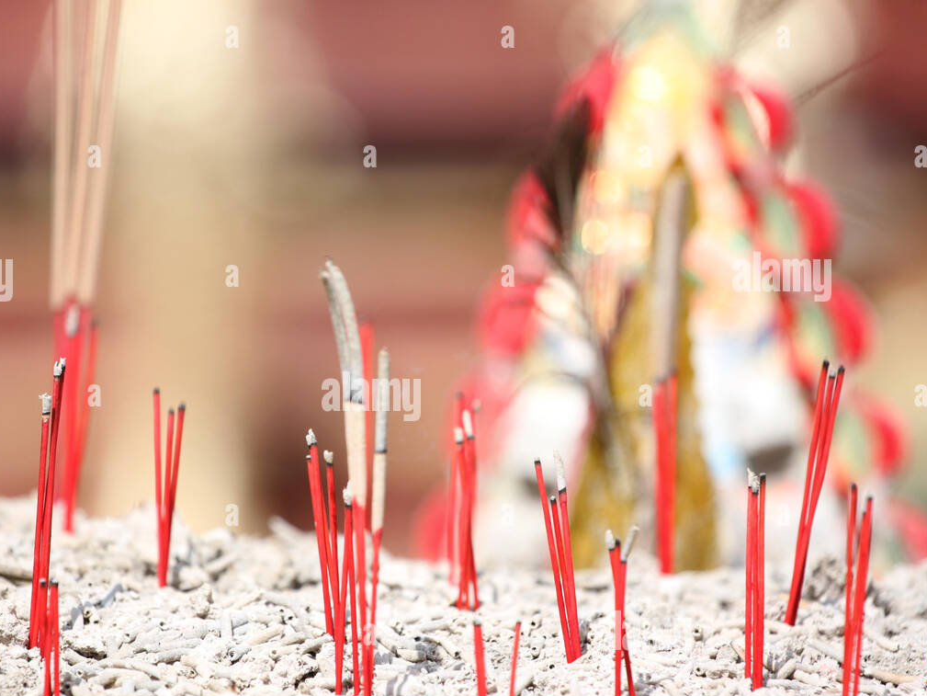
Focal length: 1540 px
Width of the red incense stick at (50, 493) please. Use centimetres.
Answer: 0.3 centimetres
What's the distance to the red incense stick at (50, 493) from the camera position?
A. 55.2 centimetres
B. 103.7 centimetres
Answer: A
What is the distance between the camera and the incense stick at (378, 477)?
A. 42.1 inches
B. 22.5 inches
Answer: B
